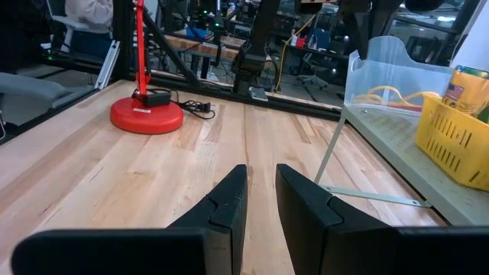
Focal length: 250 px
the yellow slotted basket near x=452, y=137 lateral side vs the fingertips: right
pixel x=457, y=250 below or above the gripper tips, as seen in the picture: below
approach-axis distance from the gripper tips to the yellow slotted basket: 127 millimeters
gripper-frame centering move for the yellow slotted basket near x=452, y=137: 191 millimeters to the right, 29 millimeters down
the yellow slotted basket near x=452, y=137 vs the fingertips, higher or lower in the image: higher
